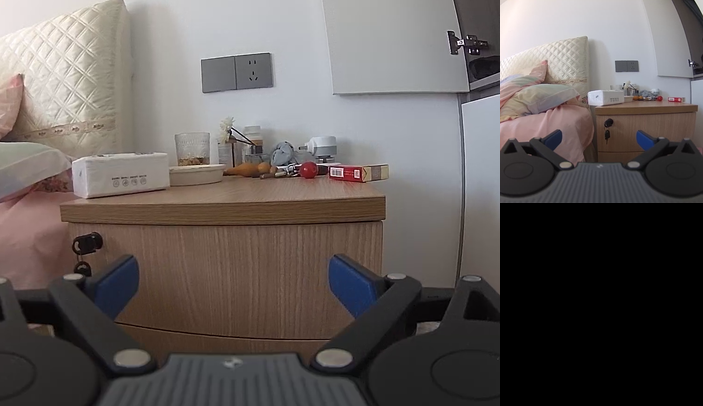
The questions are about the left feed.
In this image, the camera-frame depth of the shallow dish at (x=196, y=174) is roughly 57 centimeters.
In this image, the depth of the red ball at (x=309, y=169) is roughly 56 centimeters.
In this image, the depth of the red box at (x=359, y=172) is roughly 46 centimeters.
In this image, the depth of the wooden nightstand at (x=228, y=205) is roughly 36 centimeters.
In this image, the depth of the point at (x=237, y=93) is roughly 78 centimeters.
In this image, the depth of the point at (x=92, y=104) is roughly 70 centimeters.
